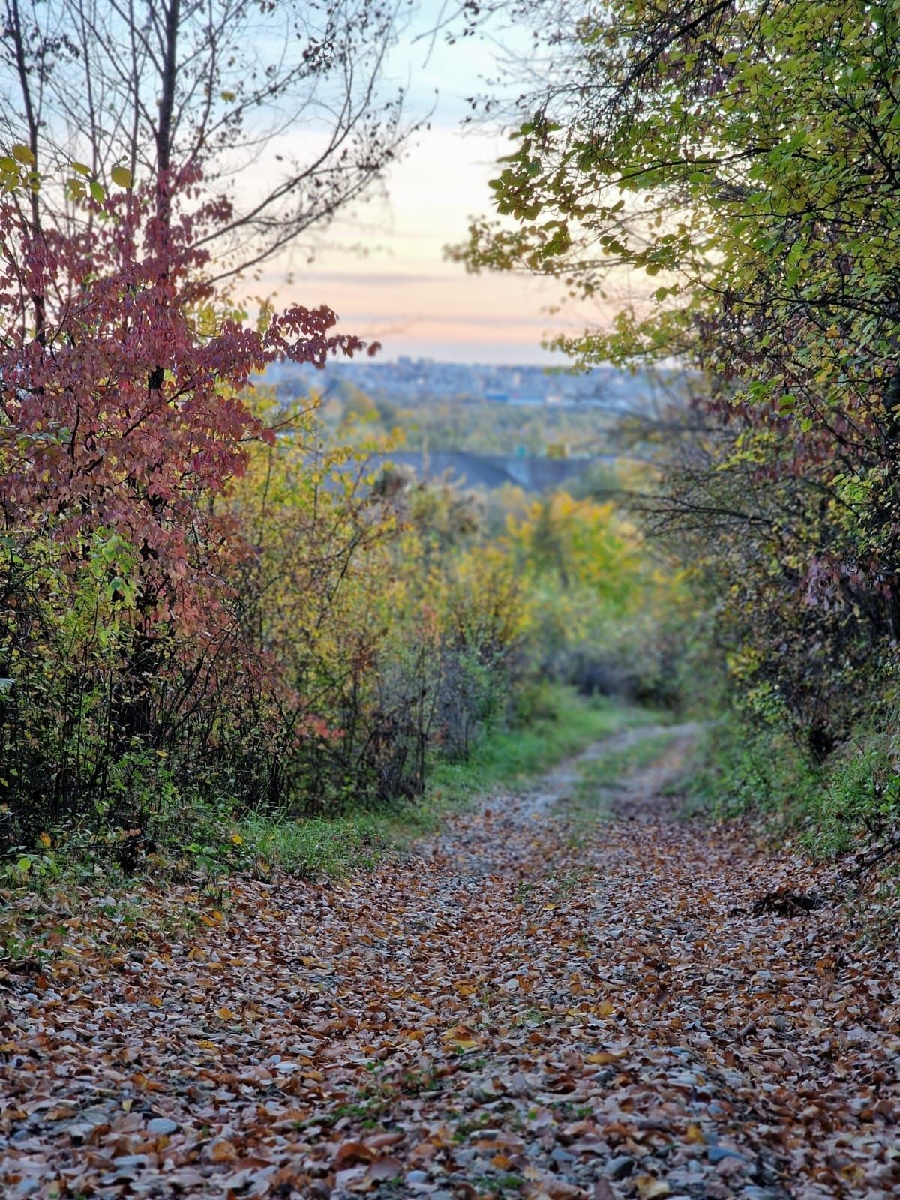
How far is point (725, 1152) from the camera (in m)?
4.480
